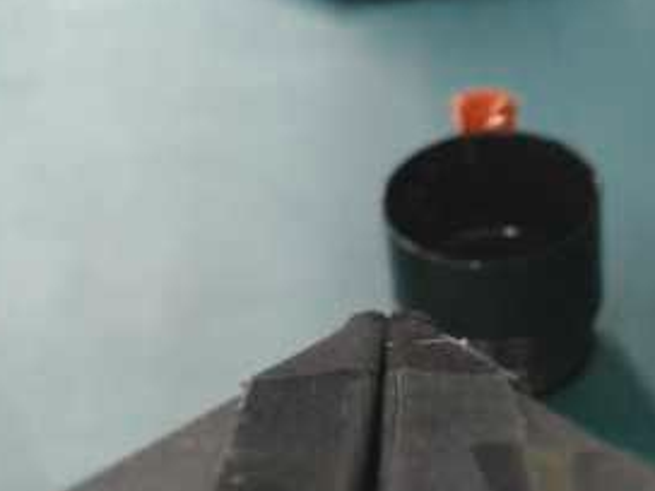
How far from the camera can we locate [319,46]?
0.71m

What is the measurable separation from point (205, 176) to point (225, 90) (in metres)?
0.07

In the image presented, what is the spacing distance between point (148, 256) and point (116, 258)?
0.01 meters

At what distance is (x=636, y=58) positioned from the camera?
668 mm

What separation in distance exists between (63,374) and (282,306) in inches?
3.24

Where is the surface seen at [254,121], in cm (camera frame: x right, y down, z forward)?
(-3.1, -5.4, 66.7)

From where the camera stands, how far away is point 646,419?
0.49 meters

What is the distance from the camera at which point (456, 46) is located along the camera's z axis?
69.7cm

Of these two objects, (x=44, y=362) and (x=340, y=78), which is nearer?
(x=44, y=362)

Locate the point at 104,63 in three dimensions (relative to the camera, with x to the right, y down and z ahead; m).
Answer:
(-0.104, -0.085, 0.728)

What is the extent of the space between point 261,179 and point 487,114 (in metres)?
0.11

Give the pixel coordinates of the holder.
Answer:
(494, 251)

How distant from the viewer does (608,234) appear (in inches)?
22.39

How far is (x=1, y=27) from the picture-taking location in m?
0.77

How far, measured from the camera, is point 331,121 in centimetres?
65.9

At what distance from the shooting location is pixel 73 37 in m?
0.75

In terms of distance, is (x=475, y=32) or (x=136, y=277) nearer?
(x=136, y=277)

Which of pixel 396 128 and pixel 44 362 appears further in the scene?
pixel 396 128
